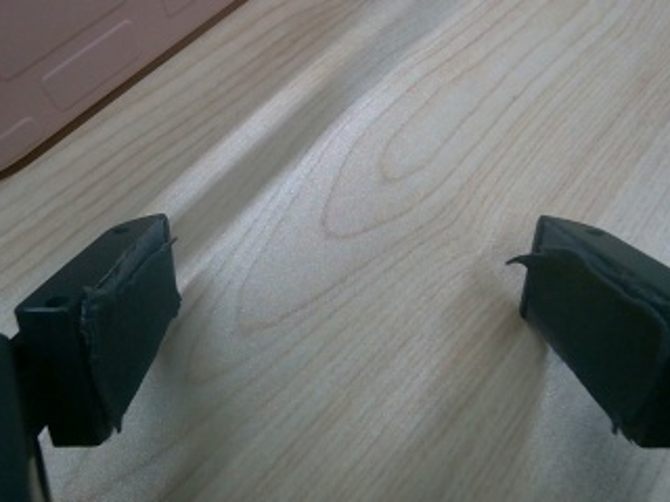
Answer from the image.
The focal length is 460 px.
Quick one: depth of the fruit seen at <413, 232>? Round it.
Fruit not visible
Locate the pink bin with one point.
<30, 72>
